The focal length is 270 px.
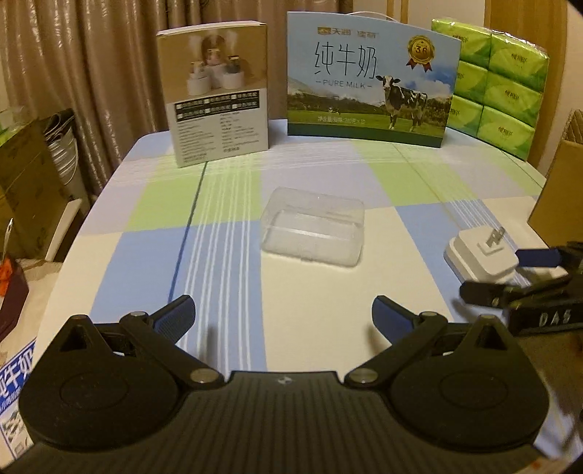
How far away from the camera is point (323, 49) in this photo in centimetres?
31.1

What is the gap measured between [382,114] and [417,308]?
0.997 feet

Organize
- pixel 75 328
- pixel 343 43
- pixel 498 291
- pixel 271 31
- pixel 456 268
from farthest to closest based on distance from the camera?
pixel 271 31
pixel 343 43
pixel 456 268
pixel 498 291
pixel 75 328

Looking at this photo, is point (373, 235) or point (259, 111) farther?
point (259, 111)

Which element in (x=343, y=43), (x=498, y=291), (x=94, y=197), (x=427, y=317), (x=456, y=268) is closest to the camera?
(x=427, y=317)

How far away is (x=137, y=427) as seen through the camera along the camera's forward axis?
1.51 inches

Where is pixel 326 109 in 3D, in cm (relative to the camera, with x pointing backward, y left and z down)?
(-37.2, -6.2, -18.2)

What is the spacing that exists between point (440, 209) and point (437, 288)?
4.62 inches

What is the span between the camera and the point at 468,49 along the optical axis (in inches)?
13.67

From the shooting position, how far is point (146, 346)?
7.0cm

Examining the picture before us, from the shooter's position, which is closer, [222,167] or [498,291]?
[498,291]

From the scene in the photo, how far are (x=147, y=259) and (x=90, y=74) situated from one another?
47.18 inches

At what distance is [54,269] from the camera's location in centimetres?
52.8

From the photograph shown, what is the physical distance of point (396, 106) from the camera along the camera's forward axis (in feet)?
1.17

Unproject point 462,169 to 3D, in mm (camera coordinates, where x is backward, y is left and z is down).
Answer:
(-344, -270, -95)

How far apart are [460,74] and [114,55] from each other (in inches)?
49.93

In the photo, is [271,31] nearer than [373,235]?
No

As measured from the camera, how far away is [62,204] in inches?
32.05

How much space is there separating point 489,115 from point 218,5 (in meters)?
1.06

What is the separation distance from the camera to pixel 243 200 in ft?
0.92

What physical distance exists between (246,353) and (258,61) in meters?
0.30

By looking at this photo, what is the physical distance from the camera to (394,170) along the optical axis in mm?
332

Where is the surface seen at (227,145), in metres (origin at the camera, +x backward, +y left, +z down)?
(-0.338, 0.075, -0.113)
